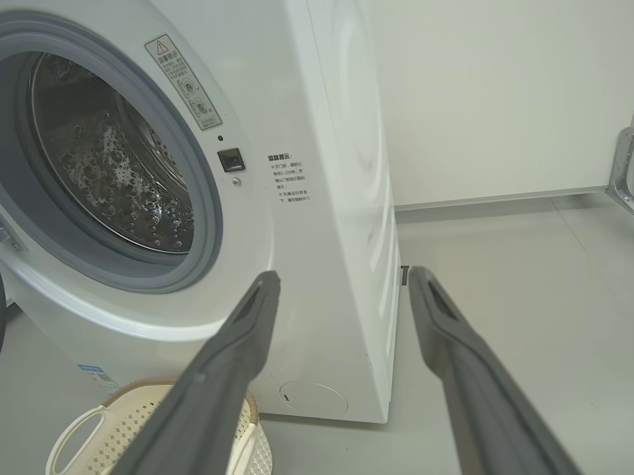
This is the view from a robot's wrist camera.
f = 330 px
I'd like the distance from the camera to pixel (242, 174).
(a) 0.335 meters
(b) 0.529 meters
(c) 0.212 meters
a
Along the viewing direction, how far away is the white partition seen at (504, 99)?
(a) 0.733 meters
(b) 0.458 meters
a
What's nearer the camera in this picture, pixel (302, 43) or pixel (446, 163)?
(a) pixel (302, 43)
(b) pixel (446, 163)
a
